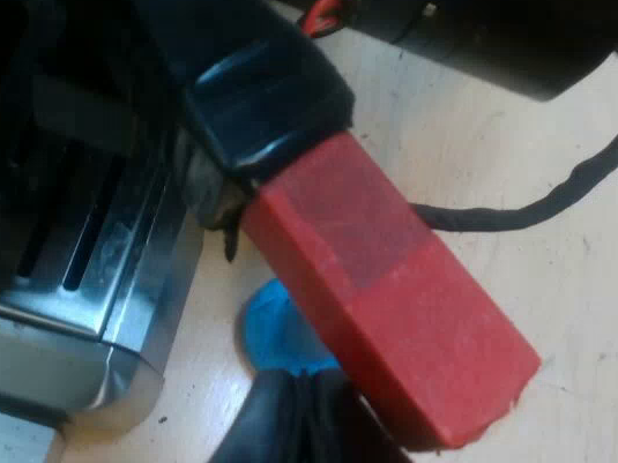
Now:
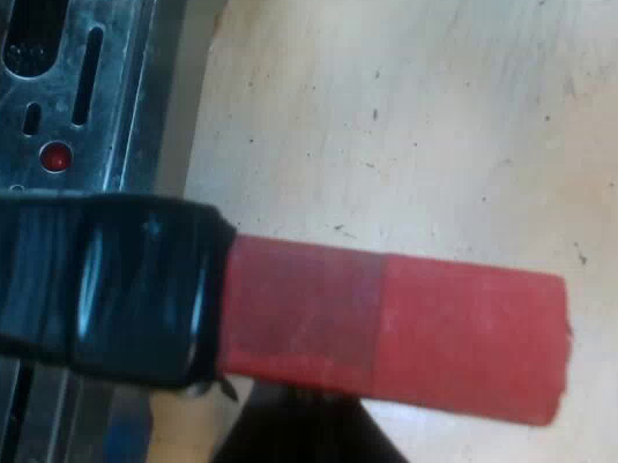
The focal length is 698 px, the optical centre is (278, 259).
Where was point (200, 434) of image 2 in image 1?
[230, 279]
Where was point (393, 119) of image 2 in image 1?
hidden
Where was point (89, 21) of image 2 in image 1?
out of view
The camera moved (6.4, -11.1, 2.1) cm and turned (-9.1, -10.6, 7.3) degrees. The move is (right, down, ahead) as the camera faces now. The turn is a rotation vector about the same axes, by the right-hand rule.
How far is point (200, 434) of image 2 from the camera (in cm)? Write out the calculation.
In image 1: (230, 279)
Lens distortion: small
With the camera's turn undone = (230, 279) rotated by (9.1, 10.6, -7.3) degrees = (355, 165)
Disparity in y = 165 - 434 = -269 px
Pixels from centre = 165 - 259 = -94 px
Depth = (focal length · move down - pixels from centre · move ahead) / disparity = (698 · (-11.1) - (-94) · 2.1) / (-269) = (-7747.8 - (-197.4)) / (-269) = -7550.4 / (-269) = 28.1 cm
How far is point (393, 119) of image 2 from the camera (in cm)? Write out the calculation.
In image 1: hidden, so can't triangulate
Estimated depth ≈ 30.7 cm
